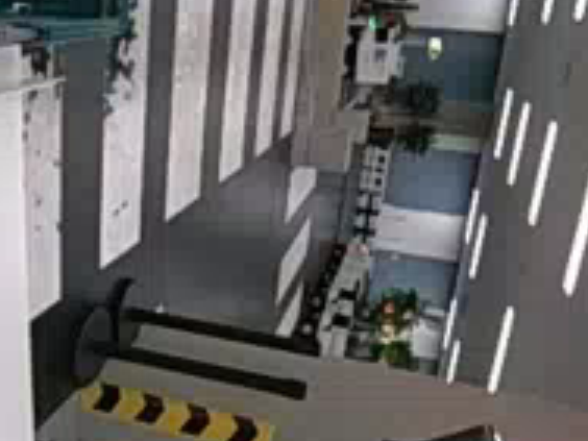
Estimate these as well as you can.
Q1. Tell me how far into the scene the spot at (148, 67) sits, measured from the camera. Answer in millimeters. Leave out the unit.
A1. 2866

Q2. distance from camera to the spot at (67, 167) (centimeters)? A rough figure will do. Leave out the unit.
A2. 228

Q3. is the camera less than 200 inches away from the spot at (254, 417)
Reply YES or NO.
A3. YES

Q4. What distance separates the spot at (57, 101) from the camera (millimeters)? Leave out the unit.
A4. 2140

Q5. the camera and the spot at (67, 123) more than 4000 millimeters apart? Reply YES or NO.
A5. NO

